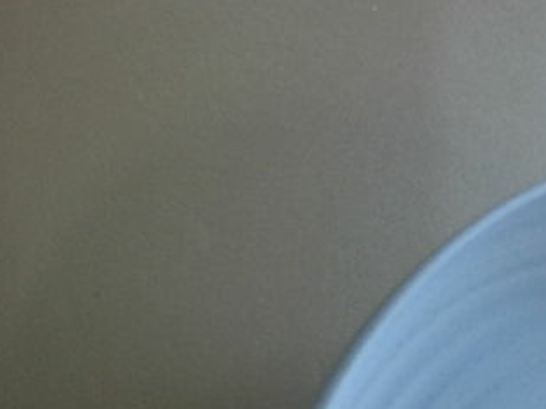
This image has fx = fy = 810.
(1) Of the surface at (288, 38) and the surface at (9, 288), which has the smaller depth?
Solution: surface at (9, 288)
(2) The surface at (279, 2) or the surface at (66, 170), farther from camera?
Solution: surface at (279, 2)
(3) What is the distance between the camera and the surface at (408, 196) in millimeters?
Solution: 262
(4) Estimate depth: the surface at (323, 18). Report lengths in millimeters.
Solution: 264
